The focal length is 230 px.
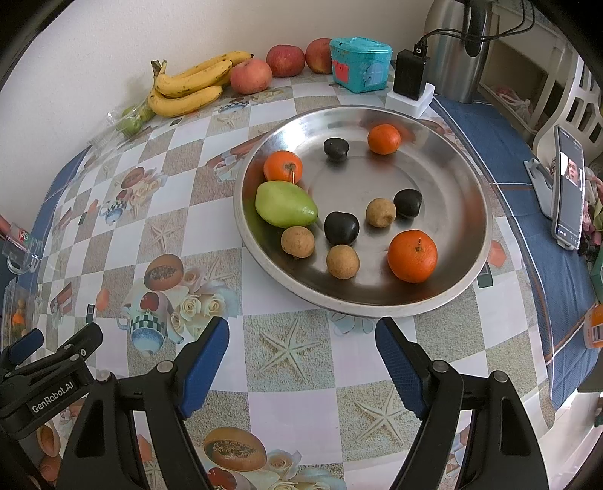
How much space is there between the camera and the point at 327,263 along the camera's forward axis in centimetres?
17.0

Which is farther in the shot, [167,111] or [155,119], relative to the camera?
[155,119]

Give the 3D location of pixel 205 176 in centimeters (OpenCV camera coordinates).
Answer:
(-11.1, -9.7, 24.3)

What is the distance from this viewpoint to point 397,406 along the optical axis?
0.440 ft

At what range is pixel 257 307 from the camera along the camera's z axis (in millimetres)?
178

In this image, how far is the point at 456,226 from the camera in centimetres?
17.8

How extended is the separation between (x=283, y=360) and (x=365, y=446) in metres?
0.094

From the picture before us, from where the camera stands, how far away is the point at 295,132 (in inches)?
8.77

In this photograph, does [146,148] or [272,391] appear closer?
[272,391]

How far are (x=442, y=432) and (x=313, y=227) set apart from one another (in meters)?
0.177

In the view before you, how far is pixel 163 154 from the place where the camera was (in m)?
0.278

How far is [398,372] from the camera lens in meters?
0.082

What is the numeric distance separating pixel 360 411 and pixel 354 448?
0.032m

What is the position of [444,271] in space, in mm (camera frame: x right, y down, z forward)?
(115, 10, 159)

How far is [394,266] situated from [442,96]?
0.372 meters

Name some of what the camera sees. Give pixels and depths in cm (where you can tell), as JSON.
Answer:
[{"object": "steel kettle", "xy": [458, 57]}, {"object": "white block", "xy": [407, 104], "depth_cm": 22.9}, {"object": "round metal tray", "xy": [467, 181], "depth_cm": 17.5}, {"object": "stand", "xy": [541, 187]}, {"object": "green mango", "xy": [285, 203], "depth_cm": 17.5}, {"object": "teal box", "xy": [360, 64], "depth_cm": 23.5}]

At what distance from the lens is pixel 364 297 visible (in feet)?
0.534
